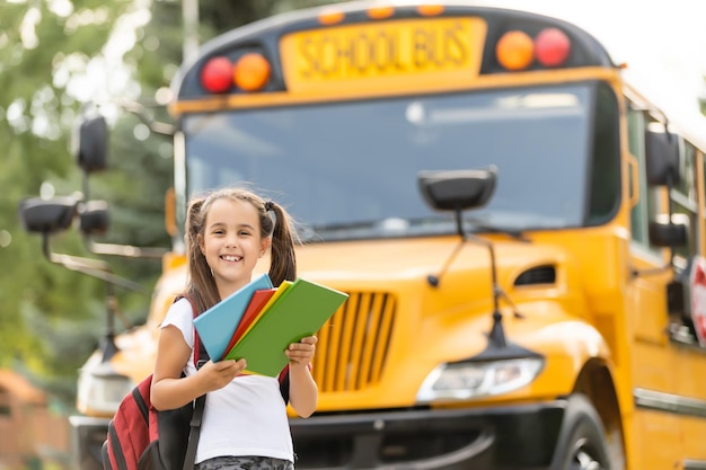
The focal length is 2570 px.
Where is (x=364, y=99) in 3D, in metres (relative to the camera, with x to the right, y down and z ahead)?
(0.05, -0.54, 10.30)

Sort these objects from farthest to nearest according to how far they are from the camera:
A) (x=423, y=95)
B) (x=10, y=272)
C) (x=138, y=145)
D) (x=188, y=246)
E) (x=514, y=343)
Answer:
(x=10, y=272), (x=138, y=145), (x=423, y=95), (x=514, y=343), (x=188, y=246)

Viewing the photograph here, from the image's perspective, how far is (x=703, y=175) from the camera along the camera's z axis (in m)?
12.8

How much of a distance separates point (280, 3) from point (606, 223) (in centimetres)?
1717

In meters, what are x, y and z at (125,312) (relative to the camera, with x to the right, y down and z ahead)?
(-2.22, 0.76, 25.06)

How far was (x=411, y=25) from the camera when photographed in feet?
33.6

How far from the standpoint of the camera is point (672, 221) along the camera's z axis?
398 inches

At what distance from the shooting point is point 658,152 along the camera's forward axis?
9603 millimetres

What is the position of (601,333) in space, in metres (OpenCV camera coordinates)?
(0.92, 0.36, 9.52)

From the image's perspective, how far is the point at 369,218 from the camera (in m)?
10.0

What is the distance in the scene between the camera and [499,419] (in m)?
8.35

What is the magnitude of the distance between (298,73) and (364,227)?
0.82 m

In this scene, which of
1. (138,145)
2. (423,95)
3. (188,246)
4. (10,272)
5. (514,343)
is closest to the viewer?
(188,246)

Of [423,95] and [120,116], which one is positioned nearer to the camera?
[423,95]

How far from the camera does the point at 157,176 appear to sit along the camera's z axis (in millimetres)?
24604

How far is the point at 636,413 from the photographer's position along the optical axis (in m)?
9.63

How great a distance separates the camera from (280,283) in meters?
5.68

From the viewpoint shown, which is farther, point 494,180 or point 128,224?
point 128,224

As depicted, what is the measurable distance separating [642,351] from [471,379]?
1668 mm

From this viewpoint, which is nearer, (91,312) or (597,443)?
(597,443)

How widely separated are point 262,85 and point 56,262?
1.13 meters

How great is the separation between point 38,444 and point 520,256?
635 inches

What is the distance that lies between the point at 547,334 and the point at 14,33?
20.5m
